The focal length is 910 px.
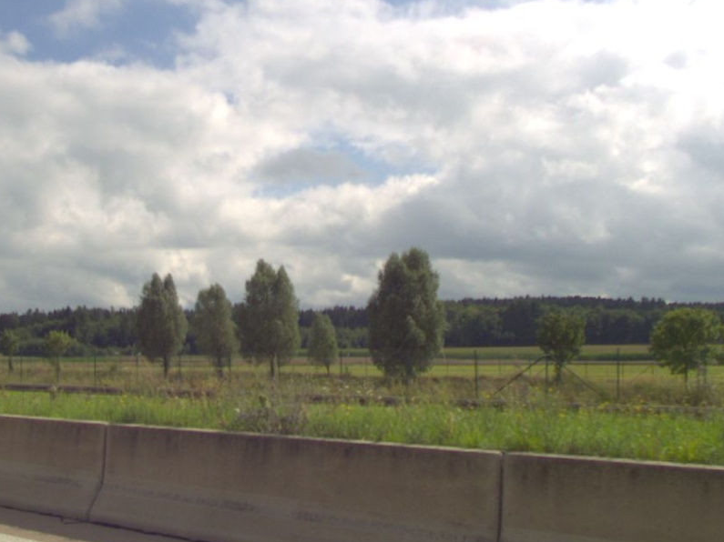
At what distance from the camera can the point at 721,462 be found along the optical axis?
17.6 ft

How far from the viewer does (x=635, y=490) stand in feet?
17.2

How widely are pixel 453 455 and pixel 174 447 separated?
232 cm

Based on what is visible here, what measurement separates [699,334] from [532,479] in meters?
60.3

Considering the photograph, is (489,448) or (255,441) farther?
(255,441)

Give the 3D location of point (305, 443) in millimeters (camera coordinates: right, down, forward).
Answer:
(-398, 1175, 6357)

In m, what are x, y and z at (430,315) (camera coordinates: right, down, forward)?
(5.50, 3.74, 79.85)

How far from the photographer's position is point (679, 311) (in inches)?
2511

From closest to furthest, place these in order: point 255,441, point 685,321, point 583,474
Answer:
point 583,474 < point 255,441 < point 685,321

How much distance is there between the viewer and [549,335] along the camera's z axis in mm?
73560

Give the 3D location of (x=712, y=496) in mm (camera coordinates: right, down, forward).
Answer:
(1800, 1163, 5131)

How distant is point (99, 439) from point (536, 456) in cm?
373

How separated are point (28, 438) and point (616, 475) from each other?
510cm

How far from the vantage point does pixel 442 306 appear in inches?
3175

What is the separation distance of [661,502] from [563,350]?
2758 inches

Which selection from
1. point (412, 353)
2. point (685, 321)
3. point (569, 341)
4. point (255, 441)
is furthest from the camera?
point (412, 353)

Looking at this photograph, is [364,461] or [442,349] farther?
[442,349]

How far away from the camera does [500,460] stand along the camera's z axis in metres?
5.72

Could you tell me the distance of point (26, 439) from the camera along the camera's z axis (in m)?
7.92

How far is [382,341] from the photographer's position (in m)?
79.0

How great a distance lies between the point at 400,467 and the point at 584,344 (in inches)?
2784

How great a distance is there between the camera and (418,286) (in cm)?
8023

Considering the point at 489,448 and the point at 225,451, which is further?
the point at 225,451
